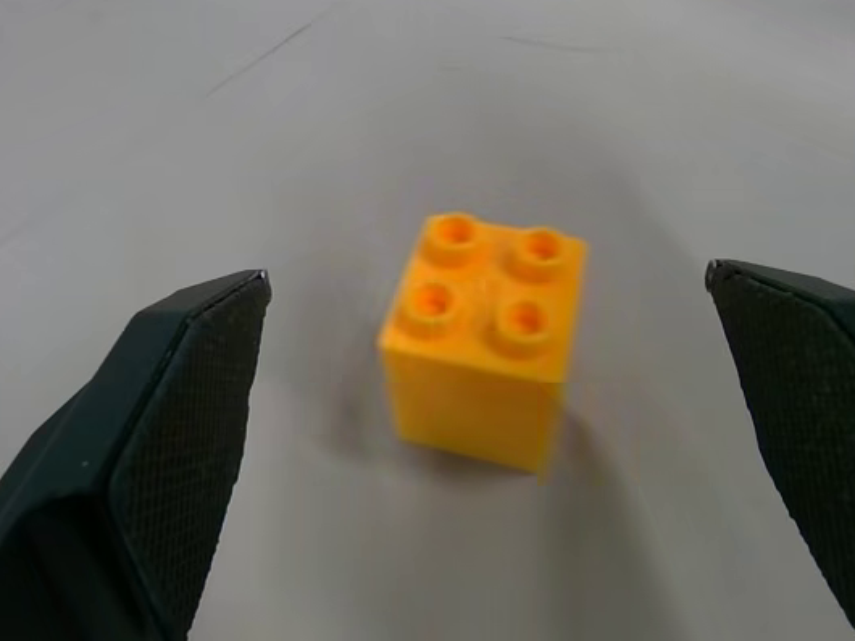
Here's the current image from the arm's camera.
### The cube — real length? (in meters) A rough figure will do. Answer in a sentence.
I make the cube about 0.05 m.

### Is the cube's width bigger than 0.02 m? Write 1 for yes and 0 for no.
1

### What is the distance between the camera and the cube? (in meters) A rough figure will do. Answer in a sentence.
I'd say 0.11 m.

